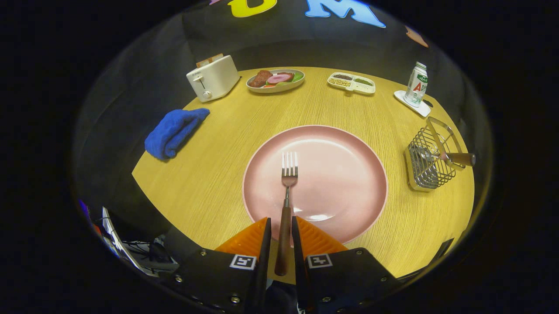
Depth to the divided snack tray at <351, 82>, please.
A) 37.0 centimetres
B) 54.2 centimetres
A
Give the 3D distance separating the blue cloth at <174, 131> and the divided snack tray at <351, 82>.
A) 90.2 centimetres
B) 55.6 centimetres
B
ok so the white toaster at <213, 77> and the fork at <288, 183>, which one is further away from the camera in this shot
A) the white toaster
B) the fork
A
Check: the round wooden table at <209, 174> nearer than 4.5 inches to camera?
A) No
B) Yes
A
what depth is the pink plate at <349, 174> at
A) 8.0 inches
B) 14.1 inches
A
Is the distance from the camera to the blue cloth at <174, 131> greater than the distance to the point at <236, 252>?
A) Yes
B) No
A
